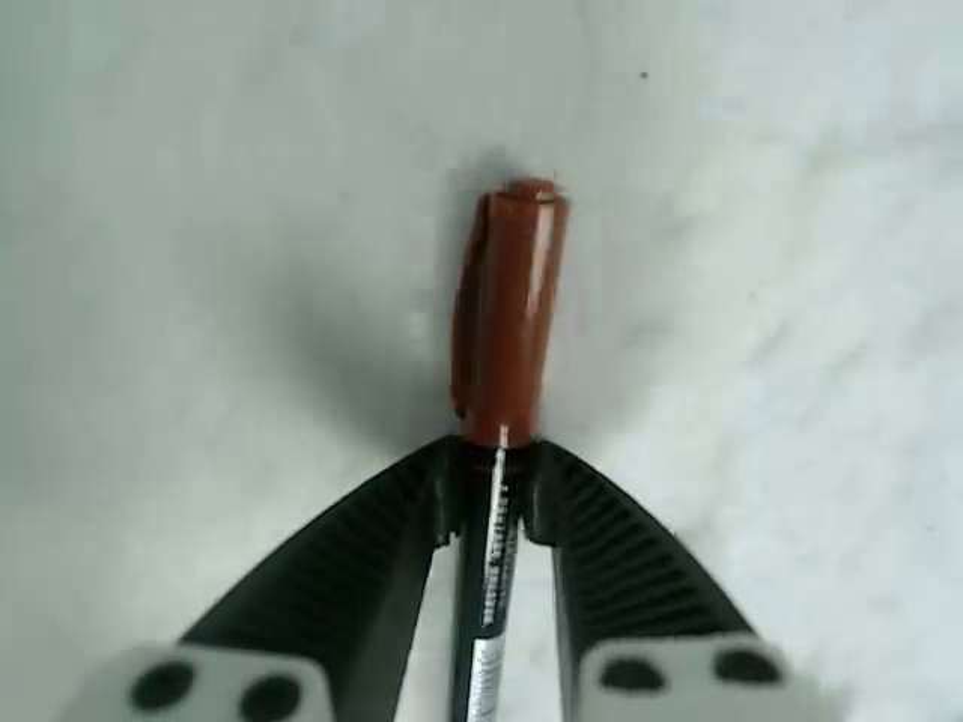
**Question:** Tell me the width of the red-brown cap in the real world.
(1) 1.6 centimeters
(2) 2.8 centimeters
**Answer:** 1

**Question:** How long is the red-brown cap at its longest point?
(1) 10.0 centimeters
(2) 4.6 centimeters
(3) 21.8 centimeters
(4) 47.7 centimeters
**Answer:** 2

**Question:** The red-brown cap is how far from the camera?
(1) 5.9 centimeters
(2) 10.8 centimeters
**Answer:** 2

